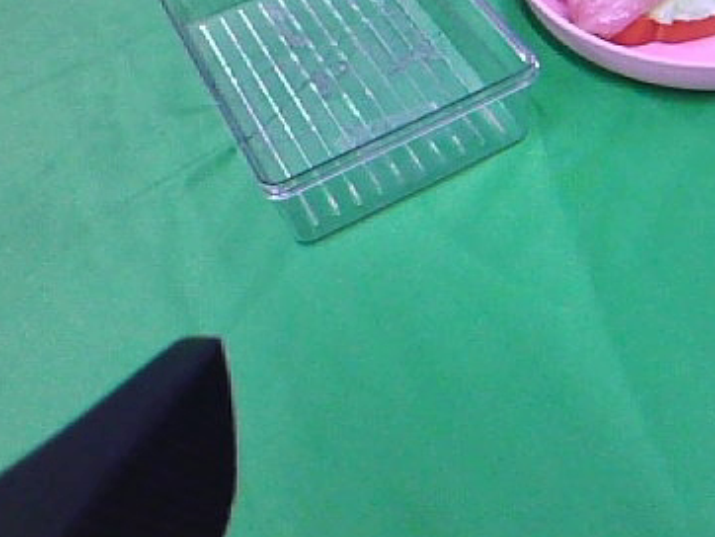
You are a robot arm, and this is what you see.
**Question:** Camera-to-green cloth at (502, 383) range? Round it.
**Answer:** 39 centimetres

